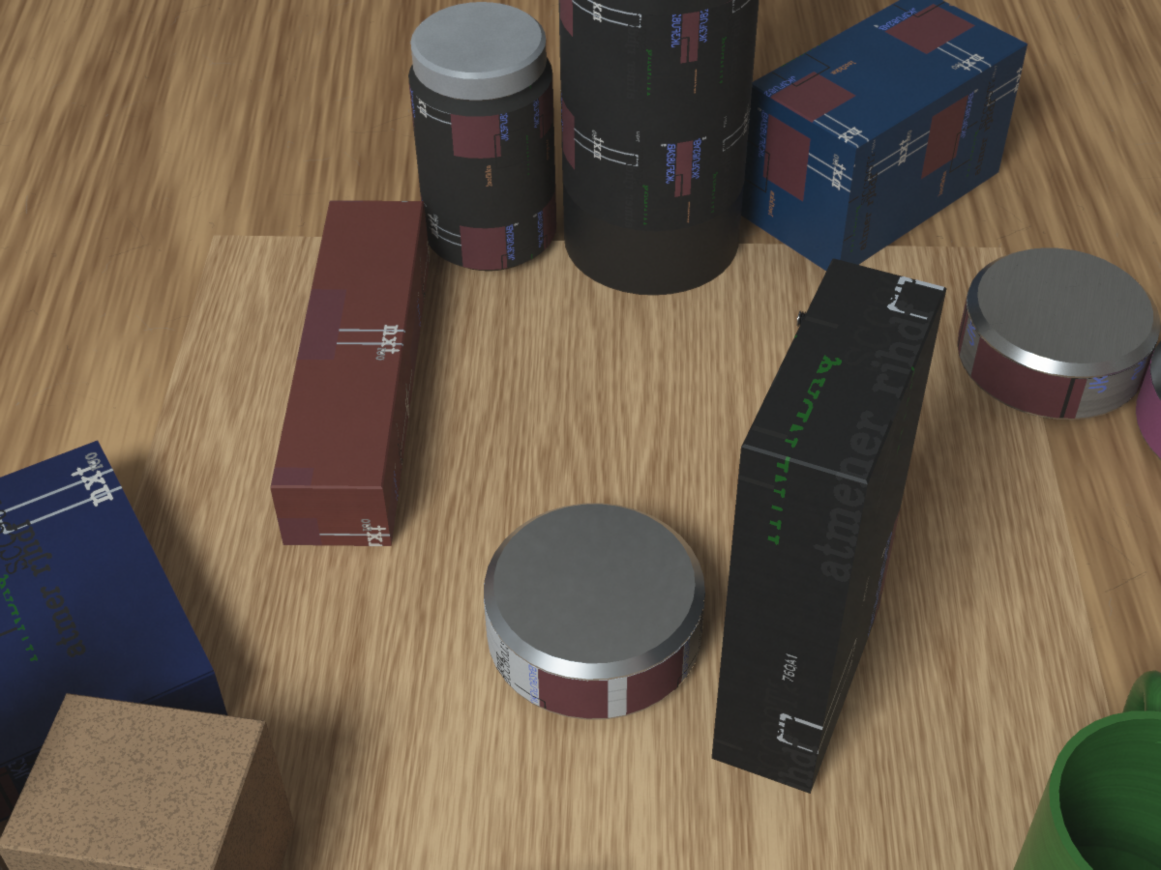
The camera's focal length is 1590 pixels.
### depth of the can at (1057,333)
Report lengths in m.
approximately 0.700 m

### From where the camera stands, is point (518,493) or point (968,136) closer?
point (518,493)

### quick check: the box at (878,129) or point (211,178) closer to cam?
the box at (878,129)

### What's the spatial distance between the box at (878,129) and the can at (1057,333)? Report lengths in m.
approximately 0.124 m

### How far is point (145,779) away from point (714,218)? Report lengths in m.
approximately 0.378 m

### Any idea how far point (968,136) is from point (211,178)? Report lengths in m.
approximately 0.391 m

